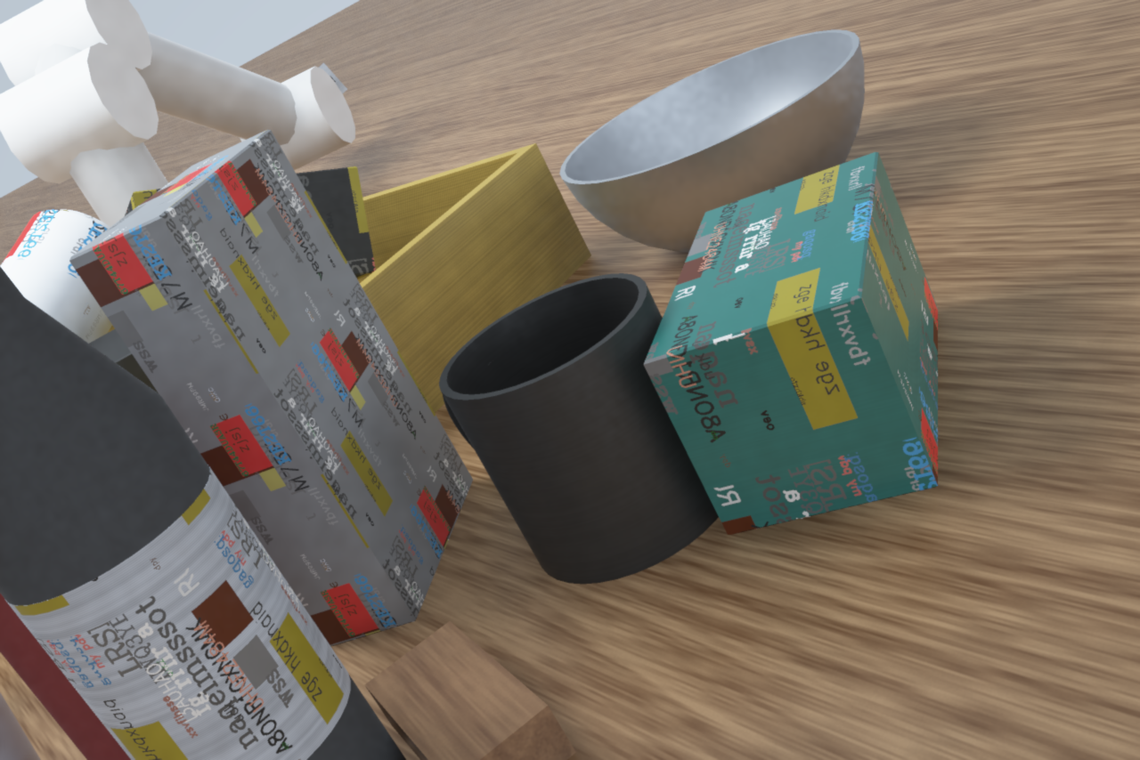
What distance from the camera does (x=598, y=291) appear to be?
1.467 ft

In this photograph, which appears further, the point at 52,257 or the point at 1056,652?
the point at 52,257

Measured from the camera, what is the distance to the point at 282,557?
0.448m

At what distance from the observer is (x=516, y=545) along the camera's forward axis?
0.469 m

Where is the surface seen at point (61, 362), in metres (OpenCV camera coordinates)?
(-0.123, -0.004, 0.300)

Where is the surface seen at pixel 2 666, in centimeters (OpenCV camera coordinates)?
(-27.4, 13.8, 59.8)

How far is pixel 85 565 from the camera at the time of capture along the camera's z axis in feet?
0.976

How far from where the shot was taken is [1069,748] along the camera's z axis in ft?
0.895

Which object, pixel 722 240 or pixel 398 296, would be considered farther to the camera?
pixel 398 296

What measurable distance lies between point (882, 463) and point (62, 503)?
0.232 metres

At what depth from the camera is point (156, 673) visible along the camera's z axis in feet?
1.016

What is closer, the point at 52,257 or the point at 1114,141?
the point at 1114,141

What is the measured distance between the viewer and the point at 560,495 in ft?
1.326

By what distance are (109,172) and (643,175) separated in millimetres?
614

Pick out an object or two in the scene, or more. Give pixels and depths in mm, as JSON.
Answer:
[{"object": "mug", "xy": [580, 431], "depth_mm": 393}, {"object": "bowl", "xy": [711, 117], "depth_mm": 720}]

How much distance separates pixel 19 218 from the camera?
3.235 m

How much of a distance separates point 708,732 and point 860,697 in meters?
0.042

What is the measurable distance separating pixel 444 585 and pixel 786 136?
0.263 metres
